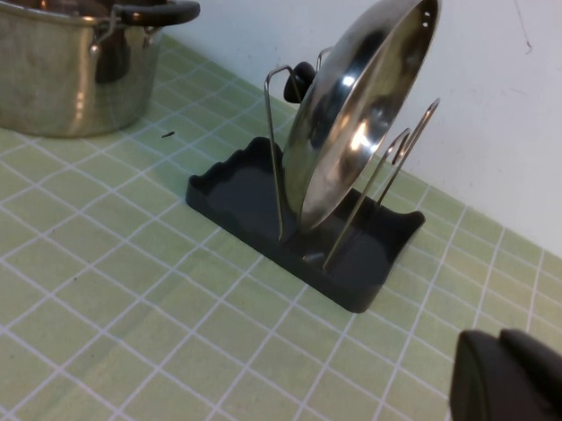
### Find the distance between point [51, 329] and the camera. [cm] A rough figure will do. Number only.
36

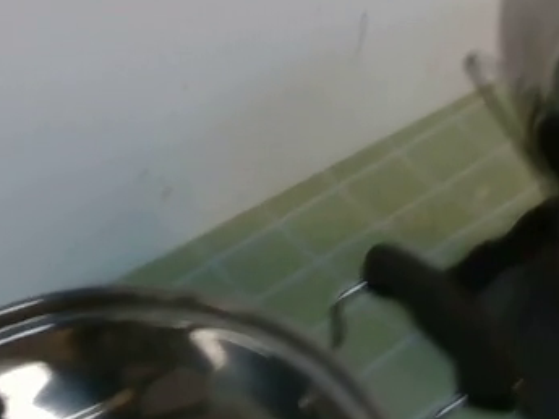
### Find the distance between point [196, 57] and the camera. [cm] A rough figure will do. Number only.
56

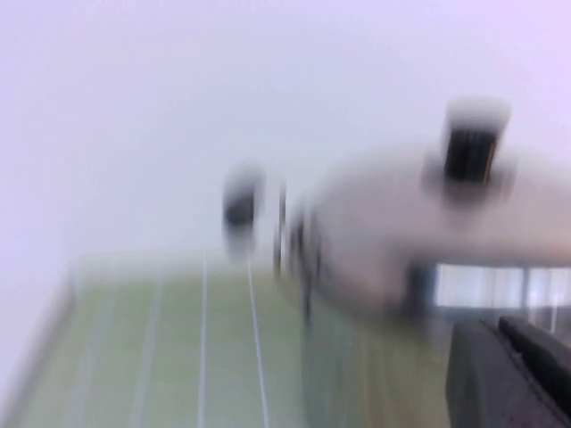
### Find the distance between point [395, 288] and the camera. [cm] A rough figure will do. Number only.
28

